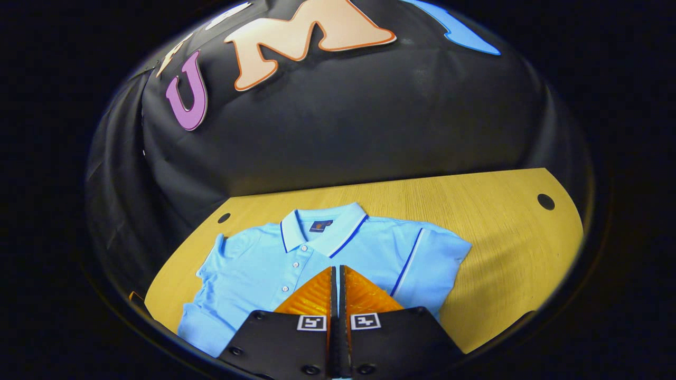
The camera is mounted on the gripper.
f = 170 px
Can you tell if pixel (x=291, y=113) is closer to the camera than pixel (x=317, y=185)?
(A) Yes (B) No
A

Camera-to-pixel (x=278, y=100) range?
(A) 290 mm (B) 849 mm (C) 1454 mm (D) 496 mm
A

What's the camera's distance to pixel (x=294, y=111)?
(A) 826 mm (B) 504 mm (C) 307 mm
C

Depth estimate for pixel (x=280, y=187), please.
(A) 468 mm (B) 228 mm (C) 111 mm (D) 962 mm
A

